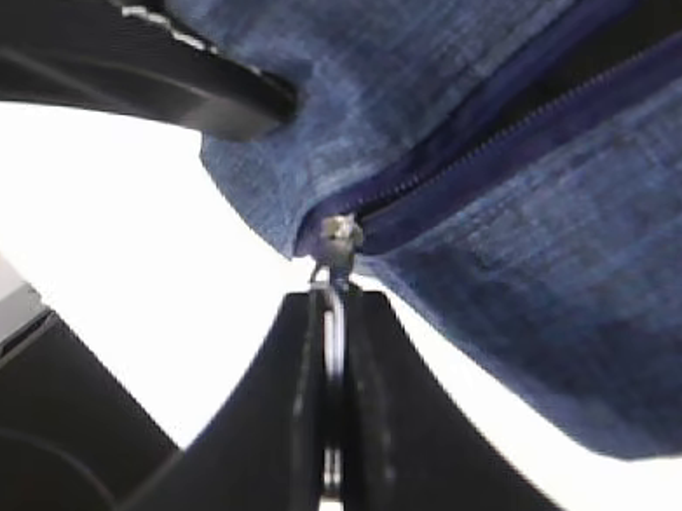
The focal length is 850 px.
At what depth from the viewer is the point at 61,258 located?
34.2 centimetres

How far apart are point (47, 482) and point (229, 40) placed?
25.15 inches

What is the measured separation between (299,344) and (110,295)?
25.5 centimetres

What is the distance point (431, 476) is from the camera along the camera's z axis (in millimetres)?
76

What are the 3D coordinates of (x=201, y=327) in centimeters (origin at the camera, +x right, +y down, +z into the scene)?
(-5.4, 2.7, 33.5)

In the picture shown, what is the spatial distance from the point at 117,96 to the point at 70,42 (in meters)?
0.020

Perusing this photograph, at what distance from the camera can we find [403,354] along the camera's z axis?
0.099 metres

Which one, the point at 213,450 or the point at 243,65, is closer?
the point at 213,450

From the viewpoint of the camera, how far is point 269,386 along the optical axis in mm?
92

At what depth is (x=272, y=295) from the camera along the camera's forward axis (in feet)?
1.072

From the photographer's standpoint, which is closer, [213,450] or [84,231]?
[213,450]

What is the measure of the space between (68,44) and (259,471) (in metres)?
0.095

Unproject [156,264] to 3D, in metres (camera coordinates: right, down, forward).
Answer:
(-0.072, 0.003, 0.334)

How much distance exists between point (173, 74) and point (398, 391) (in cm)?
8.7

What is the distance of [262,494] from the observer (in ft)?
0.243

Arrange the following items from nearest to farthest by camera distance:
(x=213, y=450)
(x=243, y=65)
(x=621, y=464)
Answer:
(x=213, y=450) < (x=243, y=65) < (x=621, y=464)

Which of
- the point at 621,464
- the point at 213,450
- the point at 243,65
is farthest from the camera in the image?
the point at 621,464

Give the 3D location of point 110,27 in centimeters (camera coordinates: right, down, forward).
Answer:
(-4.0, -4.0, 14.7)

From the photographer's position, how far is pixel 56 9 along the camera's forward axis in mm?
141

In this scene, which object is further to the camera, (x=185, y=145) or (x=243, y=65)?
(x=185, y=145)

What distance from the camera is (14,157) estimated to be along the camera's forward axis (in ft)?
1.115

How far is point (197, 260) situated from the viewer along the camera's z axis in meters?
0.331

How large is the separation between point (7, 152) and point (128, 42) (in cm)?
21.3
